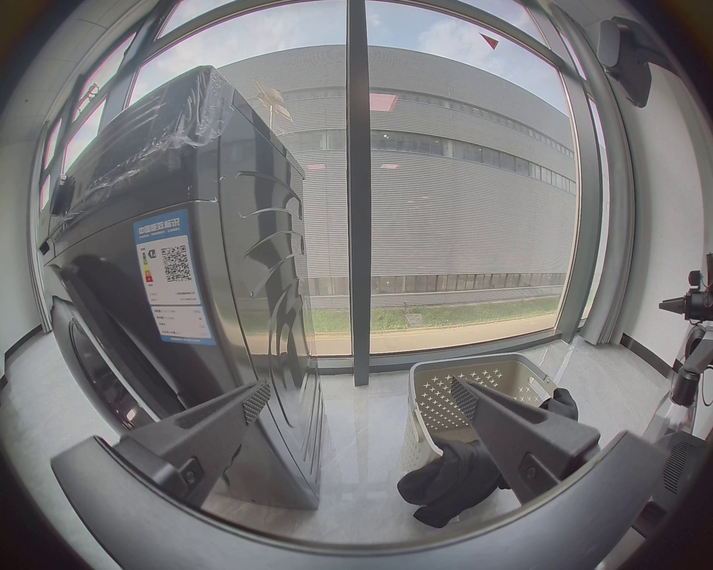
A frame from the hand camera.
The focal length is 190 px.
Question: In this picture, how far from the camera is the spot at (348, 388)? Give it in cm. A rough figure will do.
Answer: 80cm

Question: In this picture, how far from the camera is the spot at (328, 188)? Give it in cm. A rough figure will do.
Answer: 68cm

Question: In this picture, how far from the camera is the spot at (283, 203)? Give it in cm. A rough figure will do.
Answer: 30cm

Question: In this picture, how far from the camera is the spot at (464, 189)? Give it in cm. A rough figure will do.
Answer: 72cm

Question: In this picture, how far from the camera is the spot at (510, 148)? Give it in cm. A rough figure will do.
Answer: 65cm

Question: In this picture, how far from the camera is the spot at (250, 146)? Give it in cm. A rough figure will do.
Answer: 17cm

